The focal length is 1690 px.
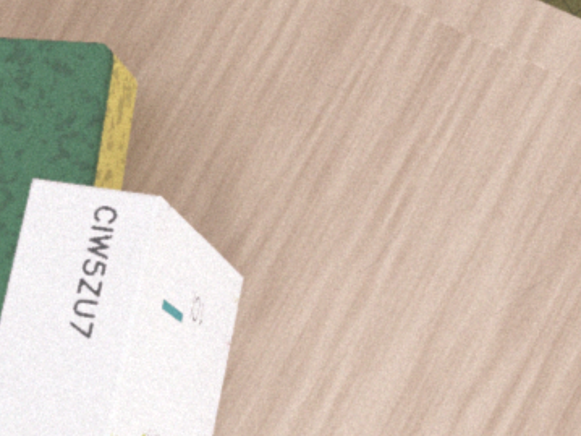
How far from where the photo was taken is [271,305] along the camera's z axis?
457mm

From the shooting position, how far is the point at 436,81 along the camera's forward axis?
46.4cm

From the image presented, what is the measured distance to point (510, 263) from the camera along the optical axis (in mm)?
447

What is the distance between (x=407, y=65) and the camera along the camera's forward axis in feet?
1.53
